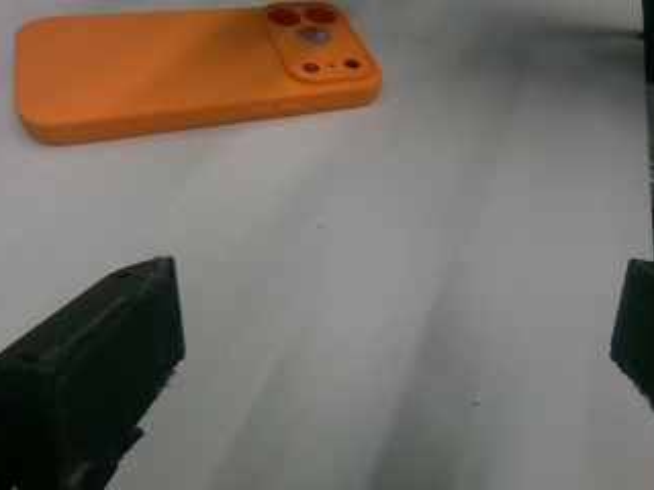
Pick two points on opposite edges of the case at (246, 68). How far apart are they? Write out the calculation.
Physical size ~ 15.1 cm
Edge pixels: (15, 83), (376, 61)
Size in pixels = sqrt((376 - 15)**2 + (83 - 61)**2) = 362 px
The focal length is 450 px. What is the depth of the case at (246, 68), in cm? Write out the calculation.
Depth = focal length * physical size / size in pixels = 450 * 15.1 / 362 = 18.8 cm
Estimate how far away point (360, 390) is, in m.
0.136
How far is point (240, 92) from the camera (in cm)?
18.8
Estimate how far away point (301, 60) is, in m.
0.204
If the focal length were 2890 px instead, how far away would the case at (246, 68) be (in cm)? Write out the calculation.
Depth = focal length * physical size / size in pixels = 2890 * 15.1 / 362 = 120.5 cm
